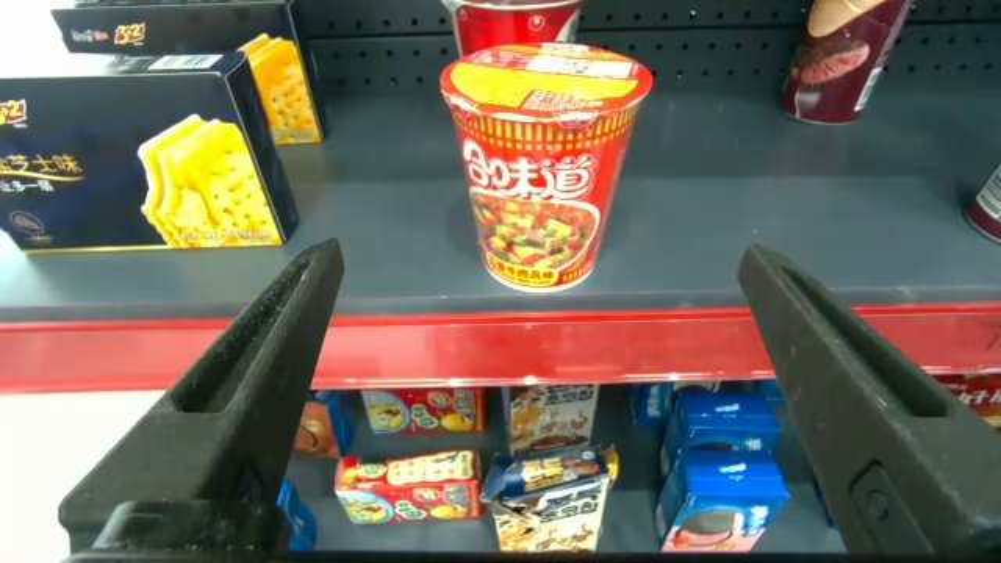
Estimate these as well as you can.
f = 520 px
> What's the minimum gripper opening that fits around the red noodle cup located at (543, 99)? Use centimetres. Round it.
7
> Figure out the length of the red noodle cup located at (543, 99). Use centimetres. Round it.
11
> Estimate the distance that separates the can located at (853, 25) and the red noodle cup located at (543, 99). Use centimetres. Round it.
30
> From where the camera stands, is the can located at (853, 25) or the red noodle cup located at (543, 99) closer?
red noodle cup
